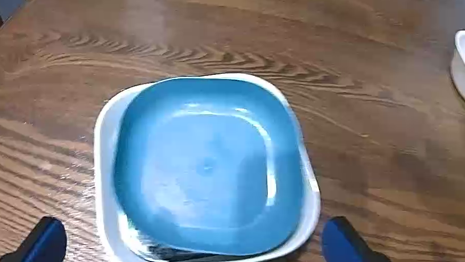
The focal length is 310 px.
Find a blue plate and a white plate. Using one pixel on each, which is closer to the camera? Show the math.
Blue plate: at (207, 165), depth ≈ 22.5 cm
White plate: at (307, 232), depth ≈ 18.6 cm
Depths: 18.6 < 22.5
Closer: white plate
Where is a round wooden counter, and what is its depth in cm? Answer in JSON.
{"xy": [247, 12], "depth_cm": 34.0}
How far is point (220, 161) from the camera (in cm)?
22.6
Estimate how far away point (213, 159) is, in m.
0.227
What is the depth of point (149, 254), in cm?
18.7
